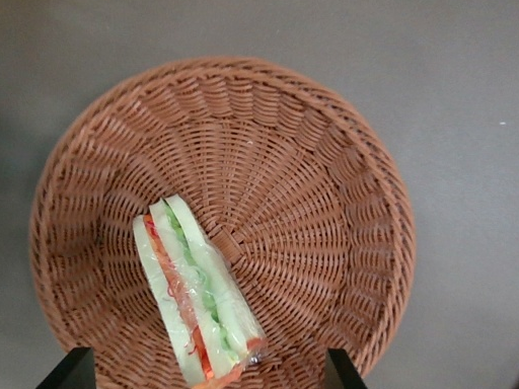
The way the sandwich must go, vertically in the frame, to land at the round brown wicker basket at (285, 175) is up.
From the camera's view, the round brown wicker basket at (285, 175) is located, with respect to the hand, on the right.
